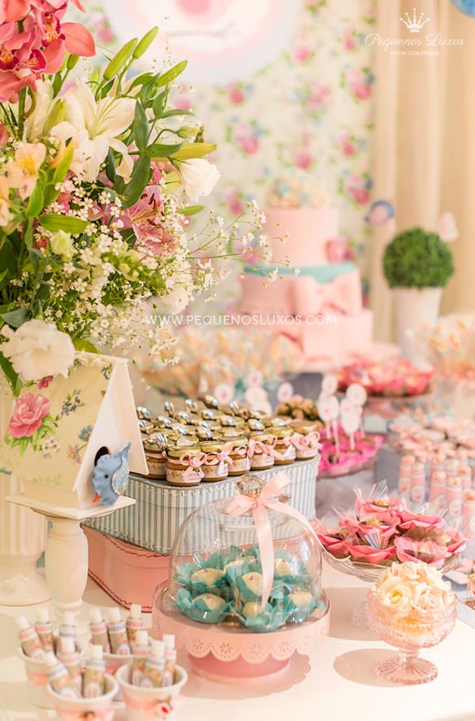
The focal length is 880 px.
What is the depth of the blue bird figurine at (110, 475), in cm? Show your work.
Opposite edges: (106, 448), (105, 506)
Real size ≈ 7.7 cm
Size in the image = √((106 - 105)² + (506 - 448)²) = 58 px
Depth = focal length · real size / size in the image = 880 · 7.7 / 58 = 116.8 cm
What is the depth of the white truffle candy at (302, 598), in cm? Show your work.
Opposite edges: (289, 598), (313, 598)
Real size ≈ 3.2 cm
Size in the image = 313 - 289 = 24 px
Depth = focal length · real size / size in the image = 880 · 3.2 / 24 = 117.3 cm
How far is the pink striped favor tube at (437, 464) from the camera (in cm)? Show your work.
Opposite edges: (435, 453), (431, 480)
Real size ≈ 6.2 cm
Size in the image = √((435 - 431)² + (480 - 453)²) = 27 px
Depth = focal length · real size / size in the image = 880 · 6.2 / 27 = 202.1 cm
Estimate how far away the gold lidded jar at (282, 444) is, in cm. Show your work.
Opposite edges: (282, 427), (285, 464)
Real size ≈ 6.4 cm
Size in the image = √((285 - 282)² + (464 - 427)²) = 37 px
Depth = focal length · real size / size in the image = 880 · 6.4 / 37 = 152.2 cm
